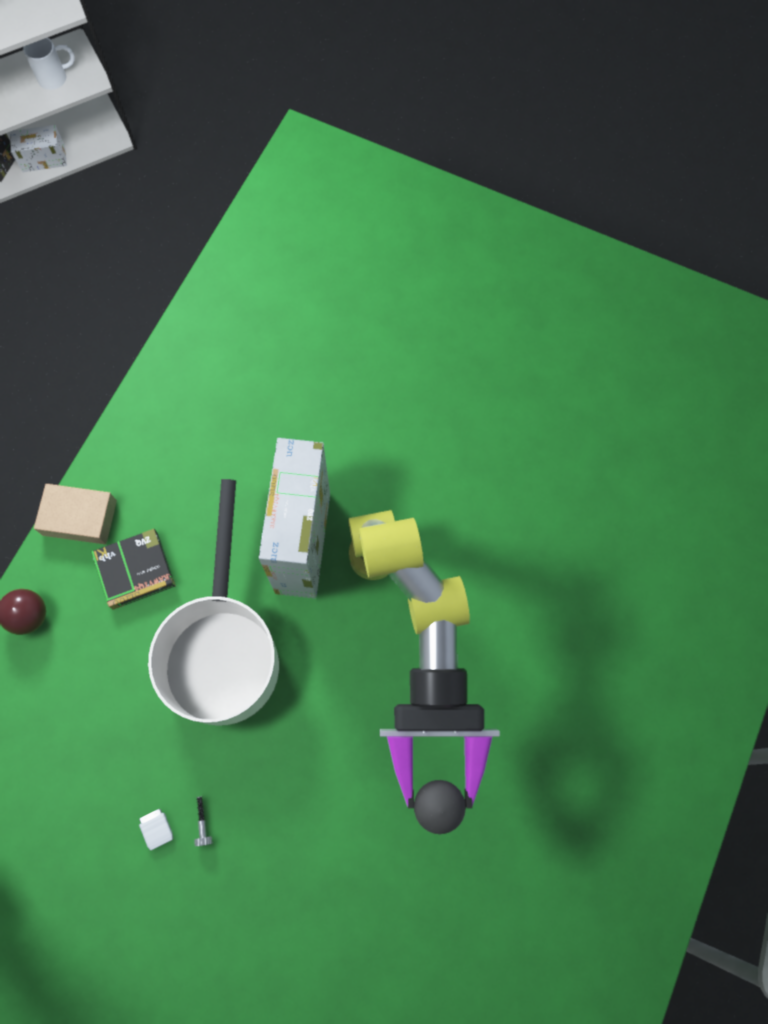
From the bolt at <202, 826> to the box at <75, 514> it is 0.49m.
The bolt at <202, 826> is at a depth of 1.24m.
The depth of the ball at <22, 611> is 1.28m.
